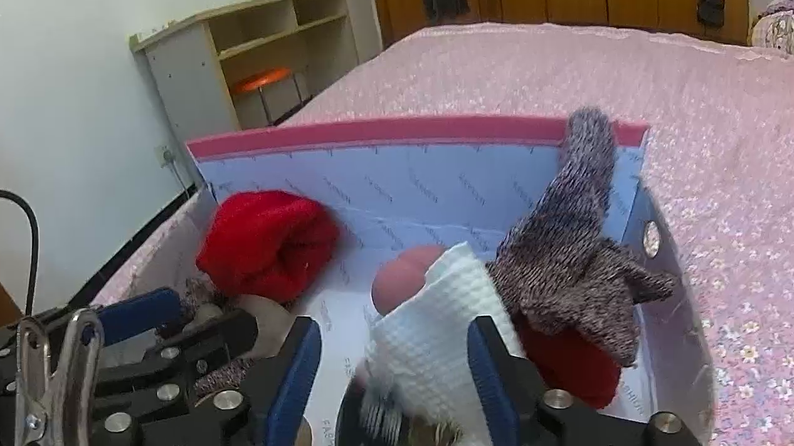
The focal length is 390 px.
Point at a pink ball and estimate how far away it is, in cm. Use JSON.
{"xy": [406, 282], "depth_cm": 17.4}
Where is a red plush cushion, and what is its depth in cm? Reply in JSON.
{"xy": [264, 254], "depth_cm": 18.5}
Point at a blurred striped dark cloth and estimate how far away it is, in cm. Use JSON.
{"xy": [390, 433], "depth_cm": 11.2}
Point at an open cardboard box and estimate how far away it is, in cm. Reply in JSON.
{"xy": [396, 135], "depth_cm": 19.1}
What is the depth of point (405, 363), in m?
0.13
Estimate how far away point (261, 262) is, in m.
0.18
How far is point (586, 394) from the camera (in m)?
0.13
